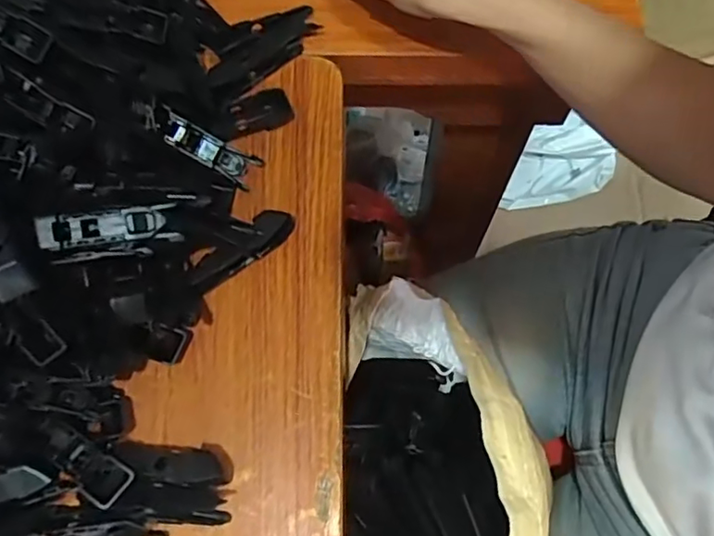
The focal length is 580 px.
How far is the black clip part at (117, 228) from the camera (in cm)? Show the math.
Opposite edges: (37, 243), (179, 232)
Physical size: about 6.5 cm
Size in the image = sqrt((179 - 37)^2 + (243 - 232)^2) = 142 px
Distance = focal length * physical size / size in the image = 580 * 6.5 / 142 = 26.5 cm
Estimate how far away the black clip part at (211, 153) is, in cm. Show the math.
Opposite edges: (161, 125), (249, 173)
Physical size: about 5.6 cm
Size in the image = sqrt((249 - 161)^2 + (173 - 125)^2) = 100 px
Distance = focal length * physical size / size in the image = 580 * 5.6 / 100 = 32.5 cm
